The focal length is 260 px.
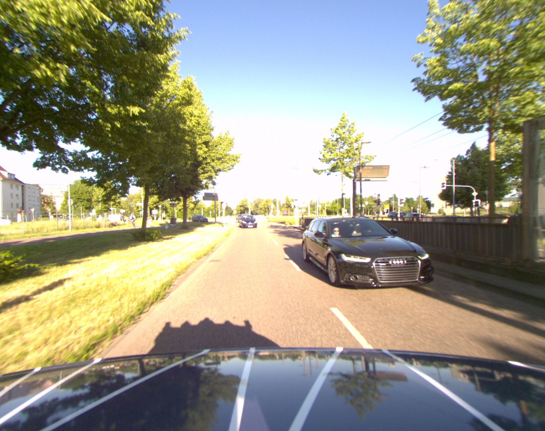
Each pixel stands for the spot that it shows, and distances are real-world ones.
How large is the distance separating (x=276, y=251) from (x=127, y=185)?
8055mm

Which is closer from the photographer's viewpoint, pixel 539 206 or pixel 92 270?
pixel 539 206

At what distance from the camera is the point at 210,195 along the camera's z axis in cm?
3761

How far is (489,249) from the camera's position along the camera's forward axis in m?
5.81

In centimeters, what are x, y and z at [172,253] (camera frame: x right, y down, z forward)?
(-414, 154, 1022)

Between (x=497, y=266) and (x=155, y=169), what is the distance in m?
14.2

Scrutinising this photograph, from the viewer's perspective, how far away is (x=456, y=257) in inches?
266

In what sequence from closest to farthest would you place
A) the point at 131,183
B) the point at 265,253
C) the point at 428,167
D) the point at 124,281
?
the point at 124,281, the point at 265,253, the point at 131,183, the point at 428,167

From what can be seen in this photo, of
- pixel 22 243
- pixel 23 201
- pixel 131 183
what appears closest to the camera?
pixel 131 183

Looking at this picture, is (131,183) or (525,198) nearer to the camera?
(525,198)

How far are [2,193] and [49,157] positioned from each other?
84.9 meters

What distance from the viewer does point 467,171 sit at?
44584mm

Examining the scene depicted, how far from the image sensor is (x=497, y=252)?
18.5ft

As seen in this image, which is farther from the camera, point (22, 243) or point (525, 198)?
point (22, 243)

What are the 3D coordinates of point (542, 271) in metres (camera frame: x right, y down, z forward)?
(5.14, 1.08, 5.37)

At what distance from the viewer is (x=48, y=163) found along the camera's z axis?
821cm

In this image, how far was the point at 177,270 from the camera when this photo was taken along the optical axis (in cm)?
700

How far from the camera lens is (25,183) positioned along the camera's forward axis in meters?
72.5

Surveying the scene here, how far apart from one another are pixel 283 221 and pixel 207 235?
20.9 metres

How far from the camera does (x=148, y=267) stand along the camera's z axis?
771 centimetres

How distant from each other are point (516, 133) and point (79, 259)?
46.4 feet

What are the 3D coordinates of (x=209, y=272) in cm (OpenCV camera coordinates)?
(-198, 175, 775)

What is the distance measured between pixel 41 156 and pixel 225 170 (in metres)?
16.8
